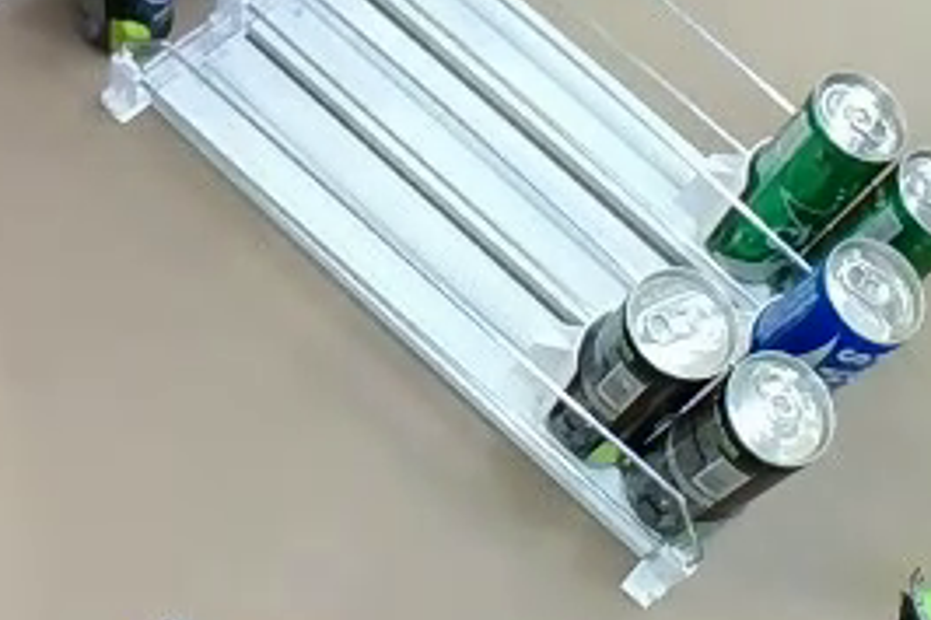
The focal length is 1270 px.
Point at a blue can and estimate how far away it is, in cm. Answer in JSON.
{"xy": [852, 310], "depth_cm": 53.0}
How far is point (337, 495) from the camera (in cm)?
58.7
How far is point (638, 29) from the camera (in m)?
0.76
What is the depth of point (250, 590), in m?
0.56
